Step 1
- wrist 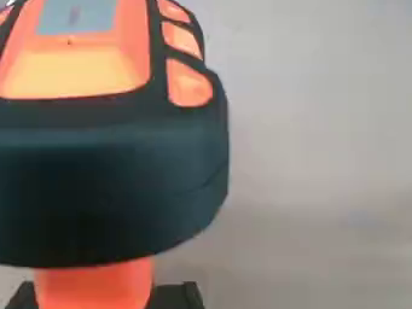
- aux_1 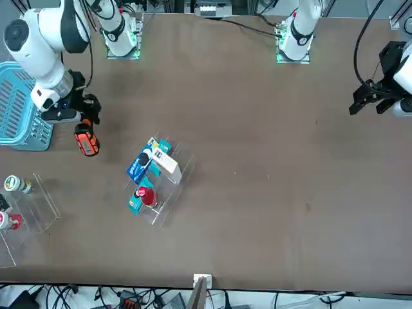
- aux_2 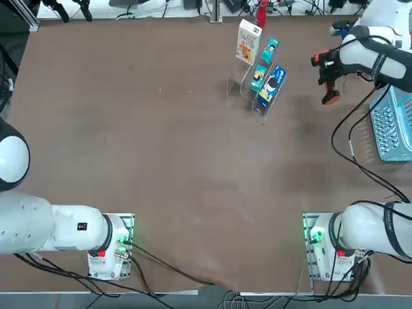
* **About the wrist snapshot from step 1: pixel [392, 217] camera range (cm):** 39
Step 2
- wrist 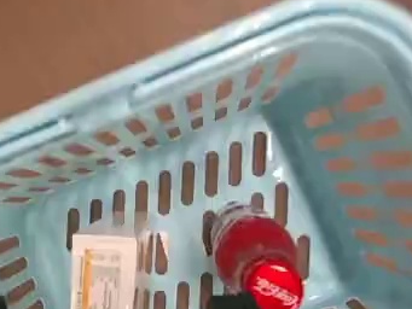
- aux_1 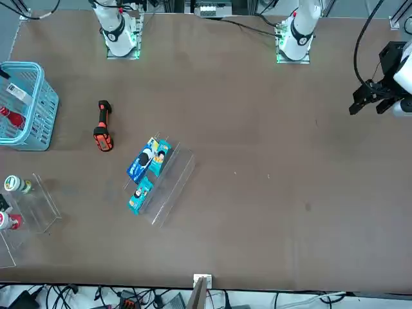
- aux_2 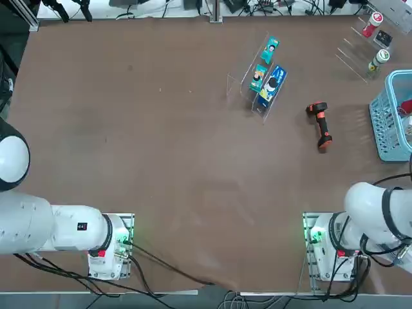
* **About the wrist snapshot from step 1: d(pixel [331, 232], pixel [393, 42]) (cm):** 15
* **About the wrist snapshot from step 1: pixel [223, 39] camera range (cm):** 37
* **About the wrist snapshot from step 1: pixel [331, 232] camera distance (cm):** 39
